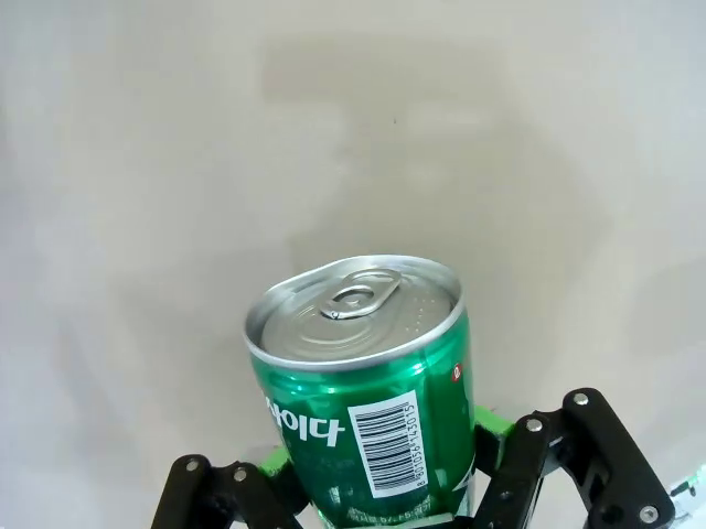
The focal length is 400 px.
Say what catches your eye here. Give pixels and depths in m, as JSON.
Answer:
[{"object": "can", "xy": [363, 407], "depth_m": 0.085}]

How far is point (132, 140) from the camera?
0.407ft

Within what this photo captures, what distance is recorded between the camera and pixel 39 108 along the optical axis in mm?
115

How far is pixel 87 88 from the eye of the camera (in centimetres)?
11.4

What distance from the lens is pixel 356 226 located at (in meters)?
0.139

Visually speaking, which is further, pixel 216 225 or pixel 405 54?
pixel 216 225

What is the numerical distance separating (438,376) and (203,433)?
0.146 meters

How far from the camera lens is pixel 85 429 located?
0.186 metres

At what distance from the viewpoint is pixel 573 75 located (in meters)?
0.115

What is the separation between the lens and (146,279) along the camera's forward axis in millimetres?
147

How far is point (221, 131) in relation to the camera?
0.124 meters

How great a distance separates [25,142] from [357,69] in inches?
5.49

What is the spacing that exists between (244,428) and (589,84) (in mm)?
210

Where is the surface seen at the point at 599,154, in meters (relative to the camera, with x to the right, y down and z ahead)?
(0.093, -0.044, 0.127)

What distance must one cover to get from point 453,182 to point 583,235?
0.195ft

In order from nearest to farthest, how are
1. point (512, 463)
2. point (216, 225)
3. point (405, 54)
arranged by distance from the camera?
point (512, 463), point (405, 54), point (216, 225)

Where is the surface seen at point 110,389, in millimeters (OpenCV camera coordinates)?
(-124, 60, 172)

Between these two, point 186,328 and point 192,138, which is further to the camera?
point 186,328
